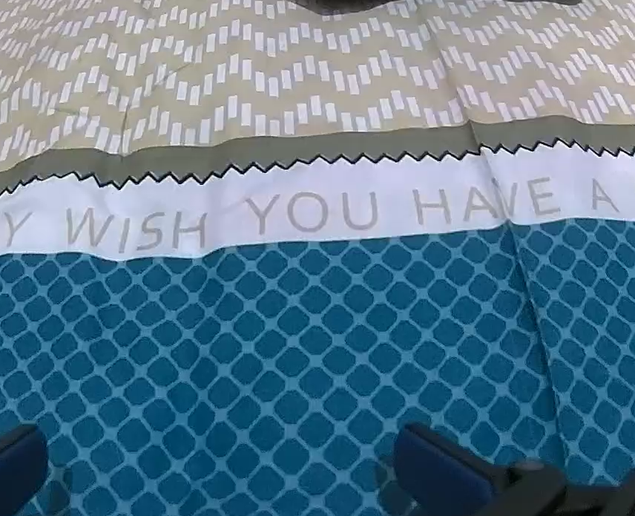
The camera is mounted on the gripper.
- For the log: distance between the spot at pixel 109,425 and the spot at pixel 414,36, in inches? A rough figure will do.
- 10 in
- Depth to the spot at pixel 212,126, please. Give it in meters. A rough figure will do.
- 0.26 m
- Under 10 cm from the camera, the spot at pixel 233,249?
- No
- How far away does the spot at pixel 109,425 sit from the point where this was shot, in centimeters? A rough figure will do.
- 18 cm
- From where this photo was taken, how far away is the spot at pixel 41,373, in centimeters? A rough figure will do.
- 19 cm
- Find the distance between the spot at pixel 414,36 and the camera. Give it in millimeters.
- 295 mm
